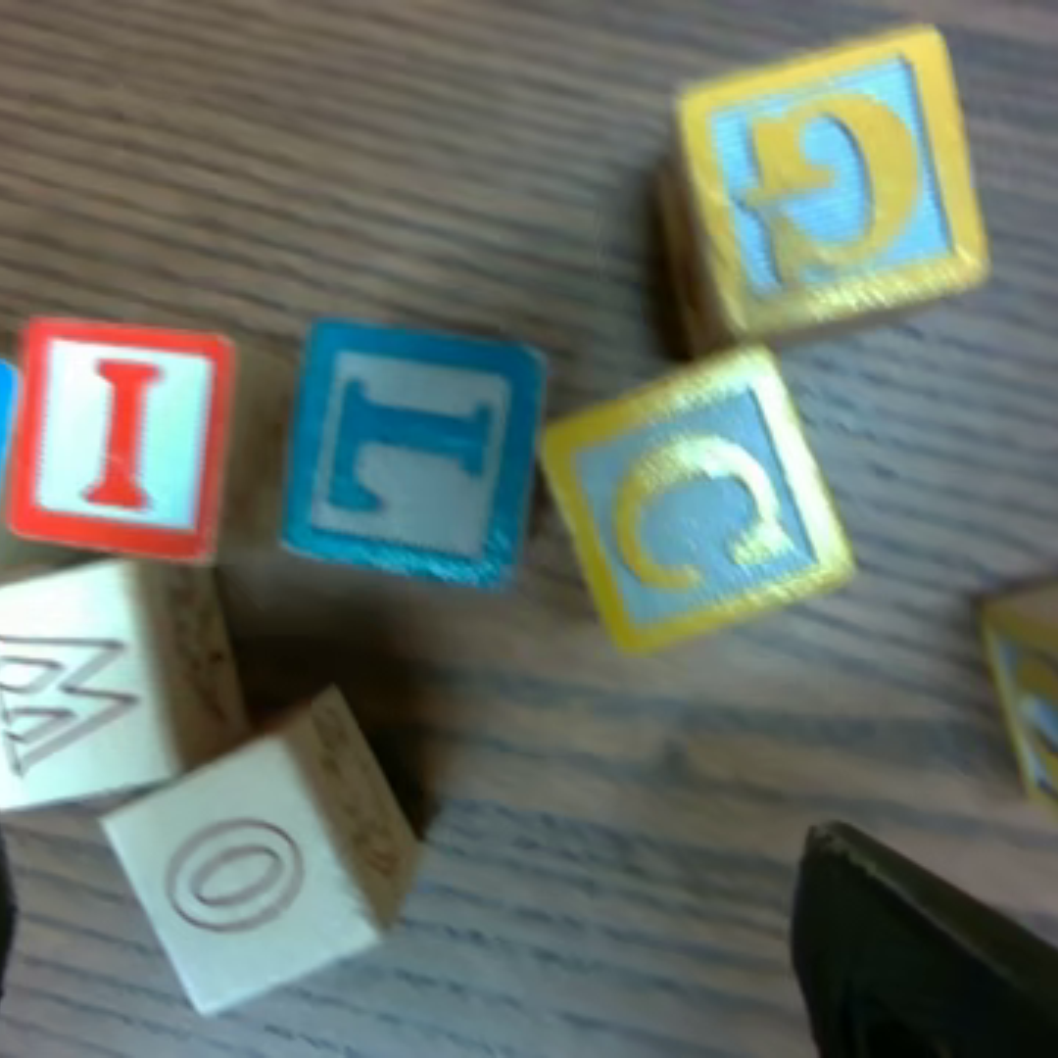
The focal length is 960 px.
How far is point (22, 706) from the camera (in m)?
0.13
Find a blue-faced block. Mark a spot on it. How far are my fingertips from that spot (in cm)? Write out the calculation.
Where the fingertips would meet: pixel (395, 875), depth: about 9.5 cm
Blue-faced block: pixel (421, 401), depth: about 11.8 cm
Ahead = object depth - fingertip depth = 11.8 - 9.5 = 2.3 cm
Right of the fingertips: about 0.3 cm
Down from the fingertips: about -5.0 cm
Total distance = sqrt(ahead^2 + right^2 + down^2) = sqrt(2.3^2 + 0.3^2 + (-5.0)^2) = 5.5 cm
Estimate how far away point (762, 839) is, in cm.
14.2
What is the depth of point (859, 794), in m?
0.14
